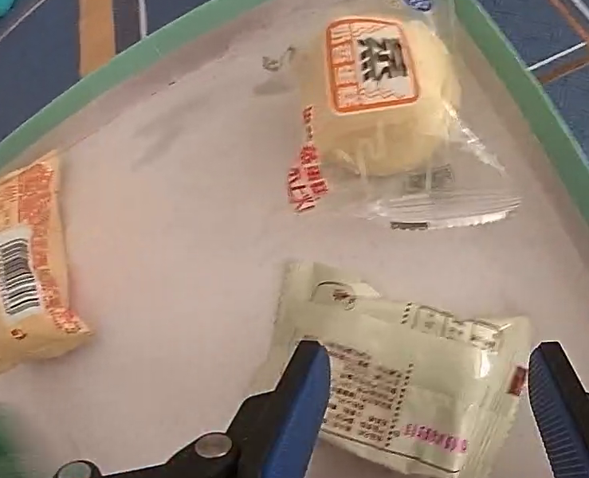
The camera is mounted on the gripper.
I want to know how far the point at column 462, row 361 is from the camera. Measure in millimetres. No need to be exact. Say it as you would aloud.
One hundred thirty-eight millimetres.
Work out how far the point at column 154, row 276 is from the camera's viewpoint. Measure in millimetres. No need to be exact. Say it as you would aloud.
Two hundred three millimetres.
How far from the camera would you say the cream-coloured printed sachet @ column 400, row 339 is? Measure in millimetres. No need to be exact. Say it as you would aloud.
One hundred forty-six millimetres.
